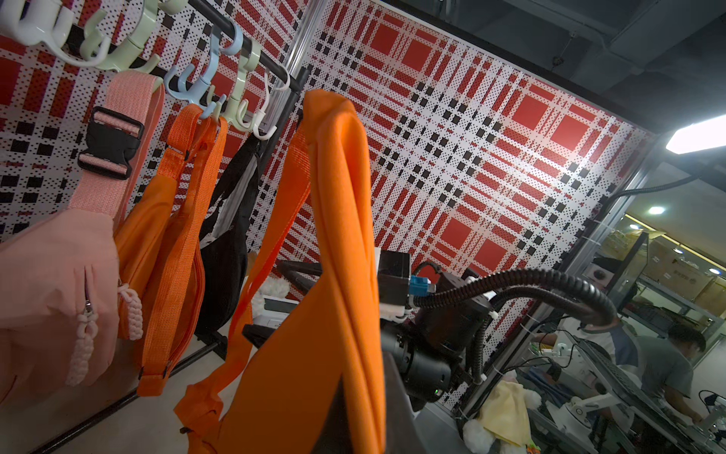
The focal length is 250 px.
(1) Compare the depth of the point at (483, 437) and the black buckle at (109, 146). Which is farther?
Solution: the point at (483, 437)
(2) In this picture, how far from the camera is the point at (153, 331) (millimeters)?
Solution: 362 mm
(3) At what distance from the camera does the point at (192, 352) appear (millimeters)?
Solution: 549 mm
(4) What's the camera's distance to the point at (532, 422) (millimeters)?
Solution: 1102 mm
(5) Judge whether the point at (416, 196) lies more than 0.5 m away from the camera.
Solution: yes
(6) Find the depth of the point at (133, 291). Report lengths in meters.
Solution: 0.345 m
